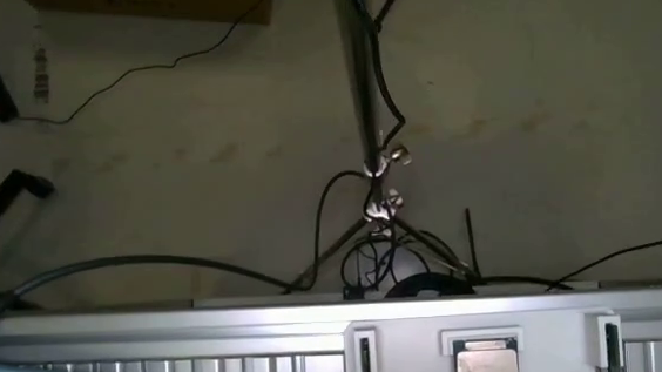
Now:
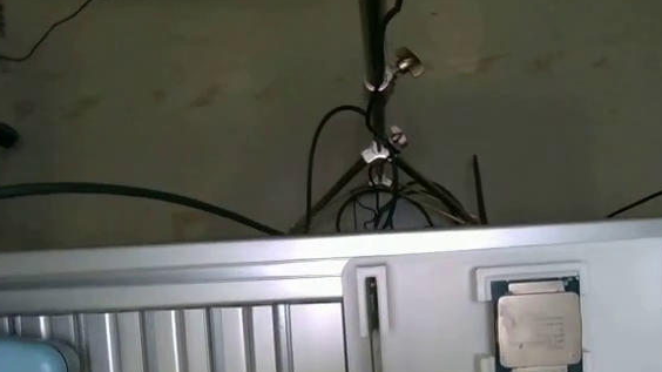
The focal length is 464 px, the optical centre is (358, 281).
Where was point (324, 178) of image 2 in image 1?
[330, 231]
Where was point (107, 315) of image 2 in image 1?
[166, 362]
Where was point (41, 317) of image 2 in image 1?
[117, 363]
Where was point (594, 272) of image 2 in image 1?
[528, 334]
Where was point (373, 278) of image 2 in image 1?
[366, 338]
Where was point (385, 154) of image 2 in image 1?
[384, 213]
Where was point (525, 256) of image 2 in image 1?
[478, 321]
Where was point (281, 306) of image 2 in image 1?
[298, 357]
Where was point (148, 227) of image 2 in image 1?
[168, 271]
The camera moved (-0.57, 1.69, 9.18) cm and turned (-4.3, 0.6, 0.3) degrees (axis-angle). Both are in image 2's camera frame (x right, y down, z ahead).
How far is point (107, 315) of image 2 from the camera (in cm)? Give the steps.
Match in image 1: (166, 362)
Lens distortion: small
With the camera's turn undone = (166, 362) rotated by (4.3, -0.6, -0.3) degrees = (163, 328)
Disparity in x = 163 - 107 = 56 px
Pixels from centre = 163 - 358 = -195 px
Depth = (focal length * move right - pixels from centre * move ahead) / disparity = (464 * (-0.57) - (-195) * 9.18) / 56 = (-264.48 - (-1790.1)) / 56 = 1525.62 / 56 = 27.2 cm
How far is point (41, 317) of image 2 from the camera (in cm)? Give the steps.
Match in image 1: (117, 363)
Lens distortion: small
With the camera's turn undone = (117, 363) rotated by (4.3, -0.6, -0.3) degrees = (114, 329)
Disparity in x = 114 - 41 = 73 px
Pixels from centre = 114 - 358 = -244 px
Depth = (focal length * move right - pixels from centre * move ahead) / disparity = (464 * (-0.57) - (-244) * 9.18) / 73 = (-264.48 - (-2239.92)) / 73 = 1975.44 / 73 = 27.1 cm
